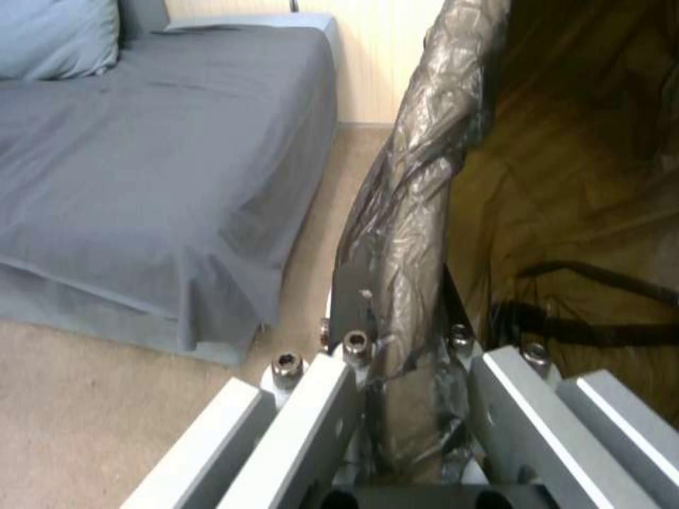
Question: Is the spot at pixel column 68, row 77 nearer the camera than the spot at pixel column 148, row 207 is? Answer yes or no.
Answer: No.

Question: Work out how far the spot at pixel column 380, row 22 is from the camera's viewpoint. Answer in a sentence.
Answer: The camera is 1018 millimetres from the spot at pixel column 380, row 22.

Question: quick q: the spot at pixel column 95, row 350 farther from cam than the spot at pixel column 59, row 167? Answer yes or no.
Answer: Yes.

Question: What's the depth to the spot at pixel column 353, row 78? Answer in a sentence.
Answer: I'd estimate 1118 millimetres.

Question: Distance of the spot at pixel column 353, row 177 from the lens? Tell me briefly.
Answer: Estimated at 1024 millimetres.

